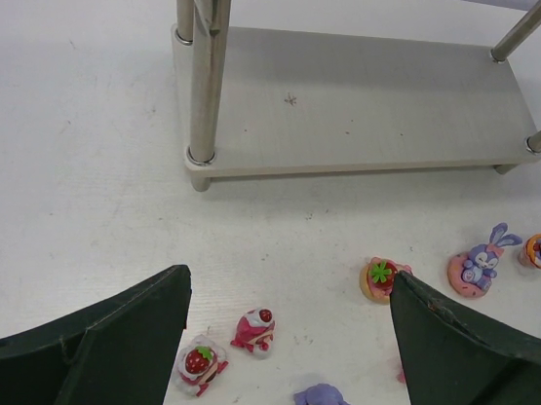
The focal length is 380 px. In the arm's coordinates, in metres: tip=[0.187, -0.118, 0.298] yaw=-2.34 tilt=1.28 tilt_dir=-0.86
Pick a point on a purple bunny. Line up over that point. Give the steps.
Purple bunny: at (478, 273)
Going straight down, the gripper lands at: (225, 345)
Error right in the picture ≈ 0.308 m
Error up in the picture ≈ 0.096 m
Picture right, in the arm's axes = (cos(yaw), sin(yaw)) = (cos(-2.34), sin(-2.34)) = (-0.696, -0.718)
Picture up, in the arm's axes = (-sin(yaw), cos(yaw)) = (0.718, -0.696)
Move = error right × picture right + error up × picture up = 0.308 × (-0.696, -0.718) + 0.096 × (0.718, -0.696) = (-0.145, -0.288) m
Target = tip + move = (0.187, -0.118) + (-0.145, -0.288) = (0.042, -0.406) m
Length of the move = √((-0.145)² + (-0.288)²) = 0.322 m
Lined up before moving (within 0.02 m)? 0.322 ≥ 0.02, so no
